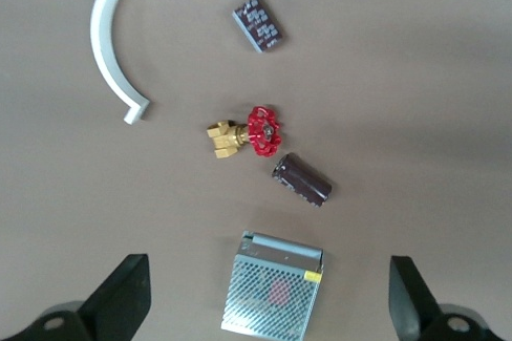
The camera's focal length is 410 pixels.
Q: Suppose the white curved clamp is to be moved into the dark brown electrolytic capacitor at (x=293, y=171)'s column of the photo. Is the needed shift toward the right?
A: yes
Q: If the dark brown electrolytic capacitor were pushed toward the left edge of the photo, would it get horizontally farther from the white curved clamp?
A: no
